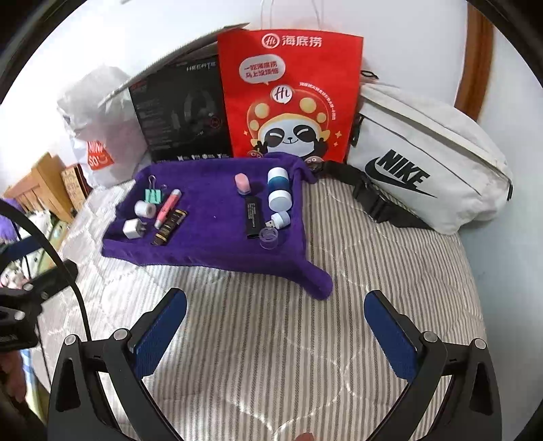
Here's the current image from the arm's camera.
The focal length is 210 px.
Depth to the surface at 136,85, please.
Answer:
about 26.8 cm
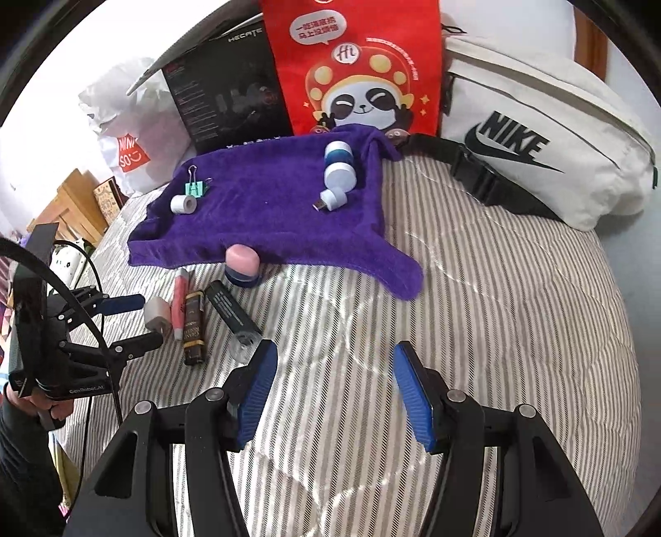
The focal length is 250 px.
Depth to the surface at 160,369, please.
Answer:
about 20.0 cm
